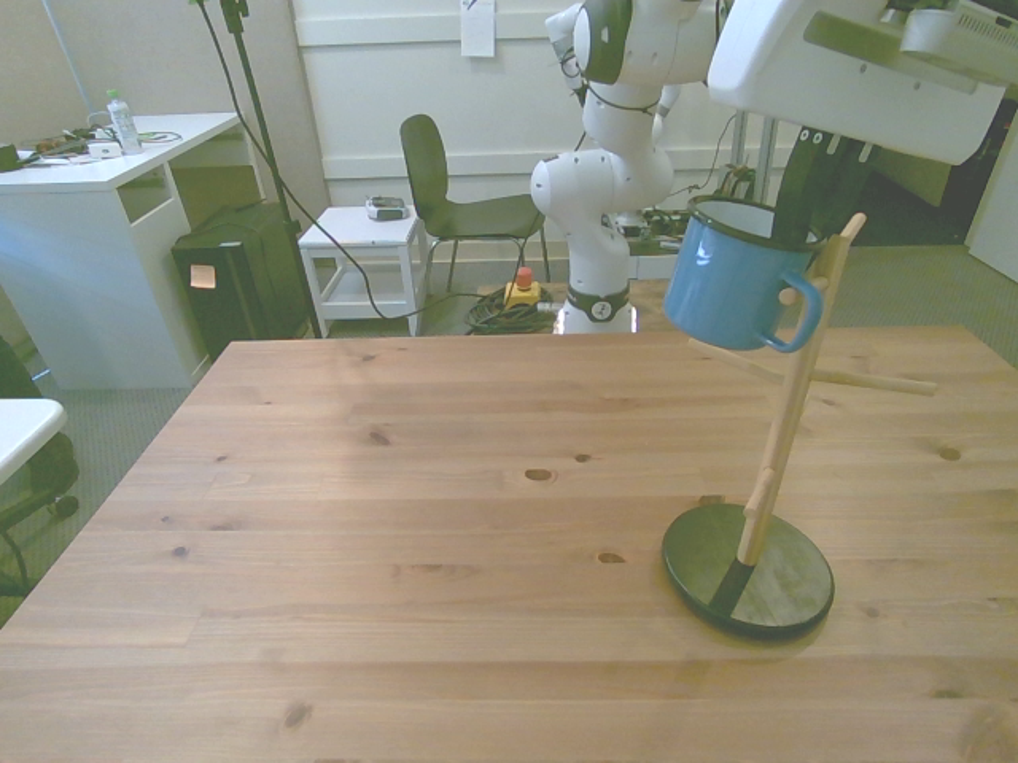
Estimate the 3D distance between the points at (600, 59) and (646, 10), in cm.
7.0
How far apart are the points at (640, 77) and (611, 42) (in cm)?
6.2
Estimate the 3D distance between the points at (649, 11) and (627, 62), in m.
0.06
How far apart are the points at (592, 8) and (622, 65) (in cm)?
7.1
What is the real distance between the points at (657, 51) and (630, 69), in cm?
3.5
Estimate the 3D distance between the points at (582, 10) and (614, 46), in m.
0.06
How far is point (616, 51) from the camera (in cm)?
72.5
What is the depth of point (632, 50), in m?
0.73
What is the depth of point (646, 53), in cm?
73.0
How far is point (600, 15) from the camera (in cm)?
71.0
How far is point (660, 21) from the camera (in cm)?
71.2
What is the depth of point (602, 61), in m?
0.73
